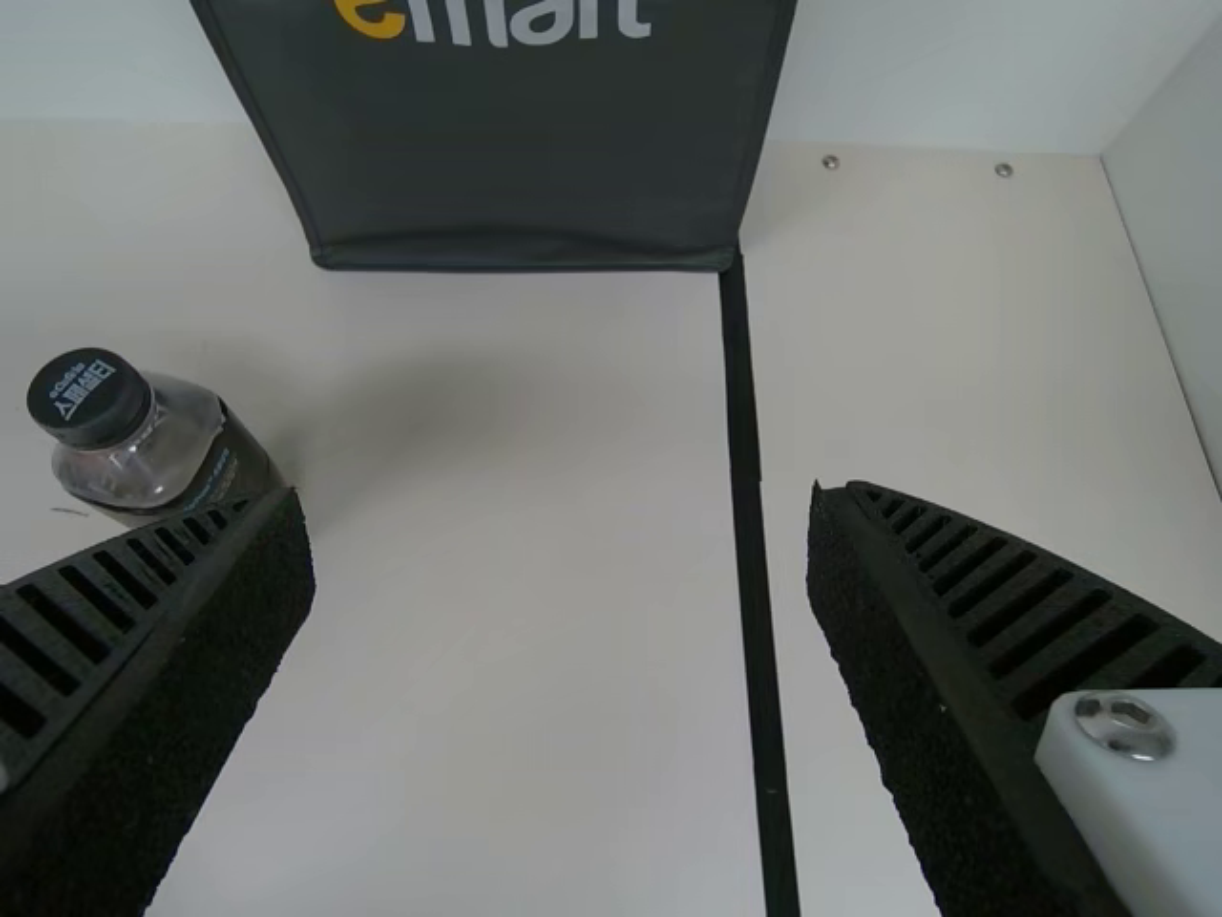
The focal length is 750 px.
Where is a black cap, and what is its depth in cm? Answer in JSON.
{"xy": [90, 400], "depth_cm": 29.4}
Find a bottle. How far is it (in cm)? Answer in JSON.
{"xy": [149, 447], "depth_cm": 31.6}
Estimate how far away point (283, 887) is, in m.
0.367
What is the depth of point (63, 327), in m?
0.495
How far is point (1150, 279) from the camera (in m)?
0.550
